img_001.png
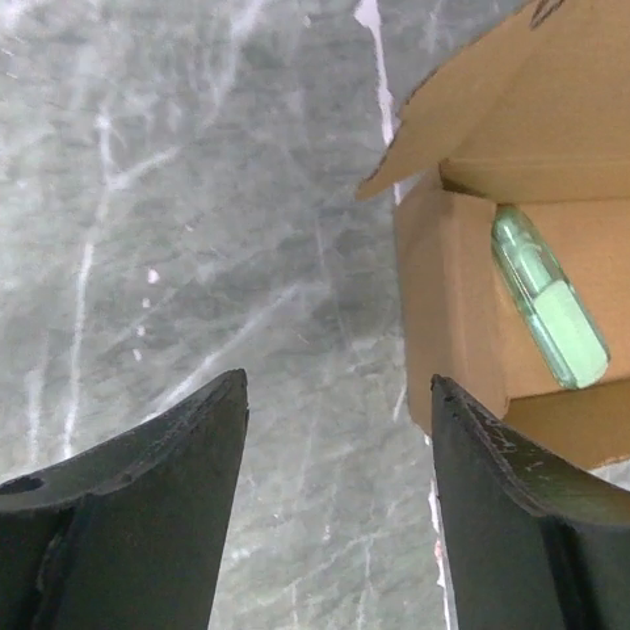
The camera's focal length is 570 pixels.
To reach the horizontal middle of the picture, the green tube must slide left.
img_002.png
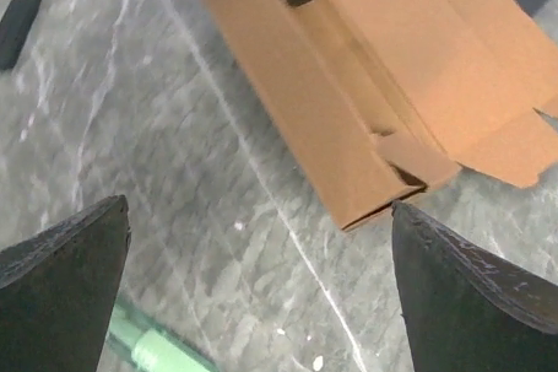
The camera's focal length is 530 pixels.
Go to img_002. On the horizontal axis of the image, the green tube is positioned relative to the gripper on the left.
